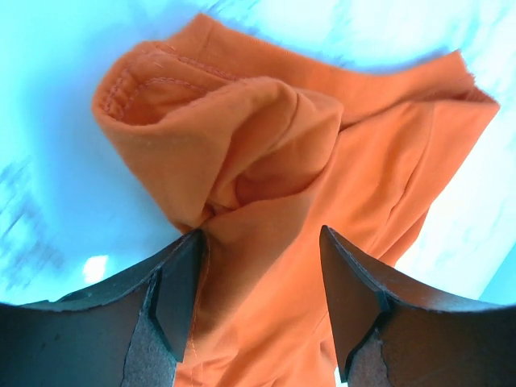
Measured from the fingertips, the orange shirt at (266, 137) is 5cm away.
